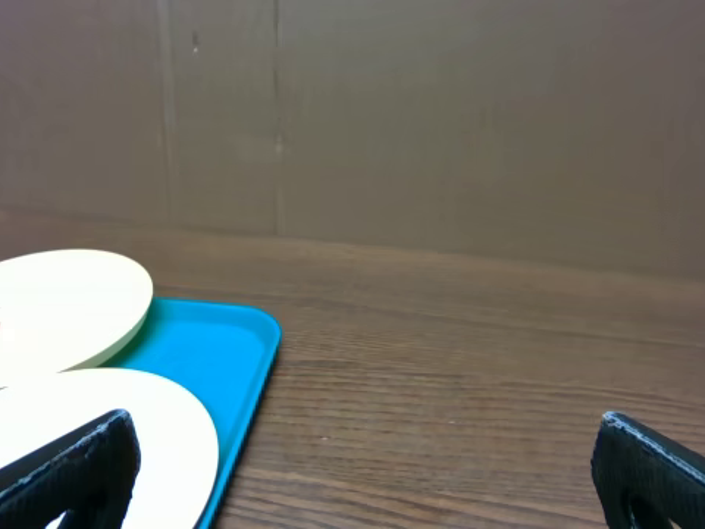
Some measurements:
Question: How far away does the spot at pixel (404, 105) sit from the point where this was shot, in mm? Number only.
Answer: 557

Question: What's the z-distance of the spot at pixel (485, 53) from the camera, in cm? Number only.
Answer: 52.1

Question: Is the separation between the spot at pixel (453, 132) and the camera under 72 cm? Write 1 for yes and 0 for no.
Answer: 1

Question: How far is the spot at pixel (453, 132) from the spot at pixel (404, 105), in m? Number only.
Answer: 0.066

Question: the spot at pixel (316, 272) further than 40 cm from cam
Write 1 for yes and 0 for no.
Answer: 1

